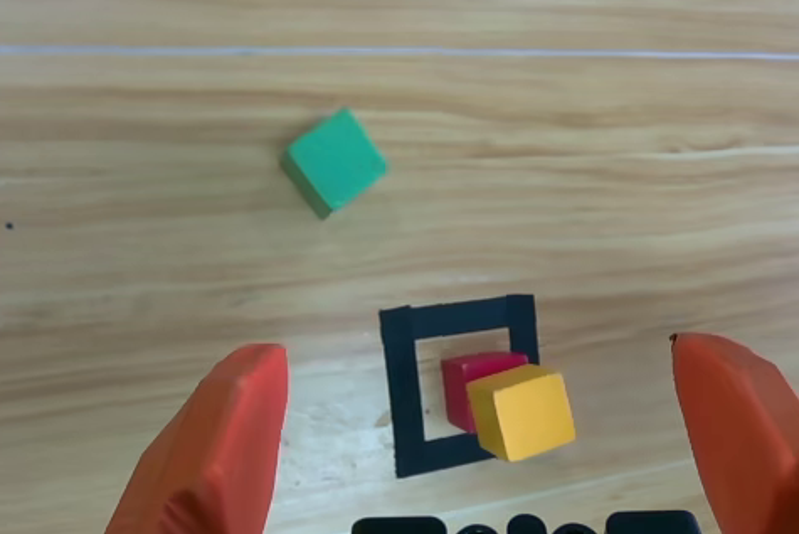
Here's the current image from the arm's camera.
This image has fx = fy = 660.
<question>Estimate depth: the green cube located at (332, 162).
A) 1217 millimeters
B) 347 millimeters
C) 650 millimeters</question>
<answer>B</answer>
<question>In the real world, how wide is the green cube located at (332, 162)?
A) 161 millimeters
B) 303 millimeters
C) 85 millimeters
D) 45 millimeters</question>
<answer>D</answer>
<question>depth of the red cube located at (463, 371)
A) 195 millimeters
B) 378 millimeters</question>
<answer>B</answer>
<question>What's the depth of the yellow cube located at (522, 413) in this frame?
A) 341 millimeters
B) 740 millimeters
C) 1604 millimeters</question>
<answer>A</answer>
